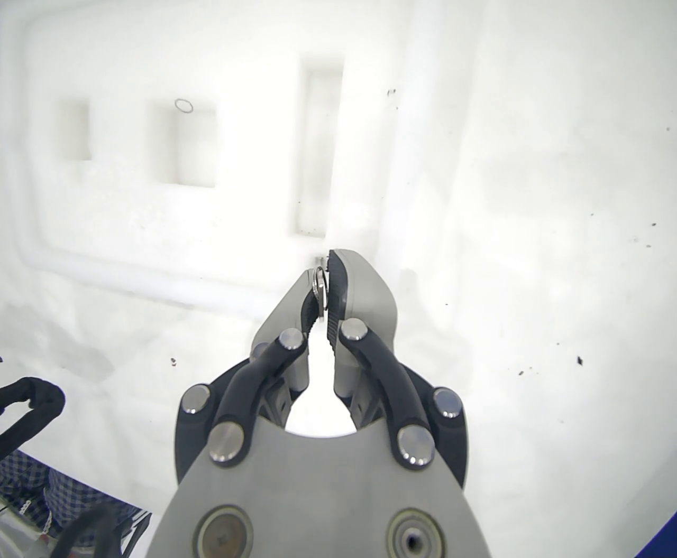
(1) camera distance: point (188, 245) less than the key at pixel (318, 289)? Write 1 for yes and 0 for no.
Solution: 0
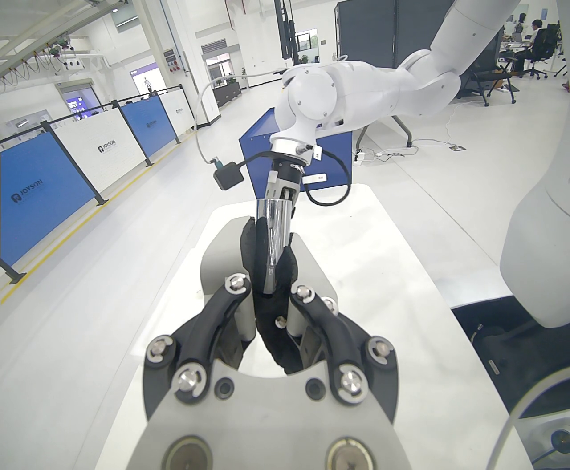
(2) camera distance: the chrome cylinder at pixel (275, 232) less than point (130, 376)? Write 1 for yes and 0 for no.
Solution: 1
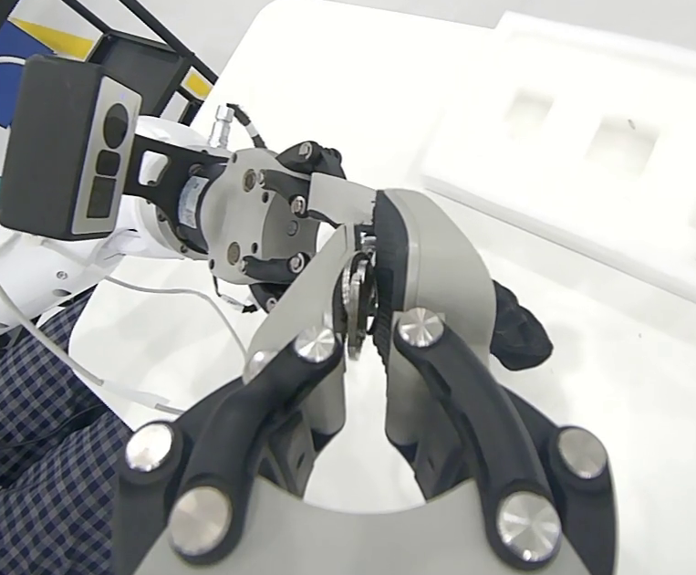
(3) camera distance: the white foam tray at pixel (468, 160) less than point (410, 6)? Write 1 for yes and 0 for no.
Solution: 1
